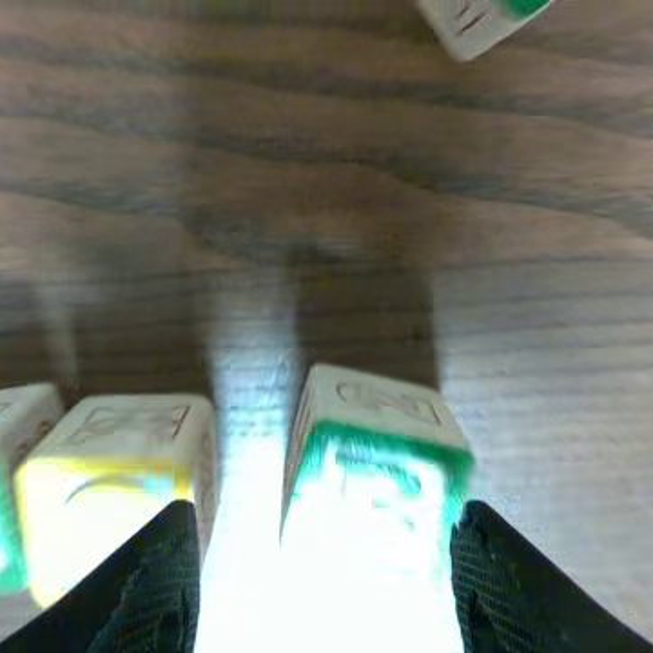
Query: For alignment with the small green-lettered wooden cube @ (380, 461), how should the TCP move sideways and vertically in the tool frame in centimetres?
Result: right by 1.1 centimeters; up by 0.5 centimeters
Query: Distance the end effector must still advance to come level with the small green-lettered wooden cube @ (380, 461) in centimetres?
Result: 1.2 centimeters
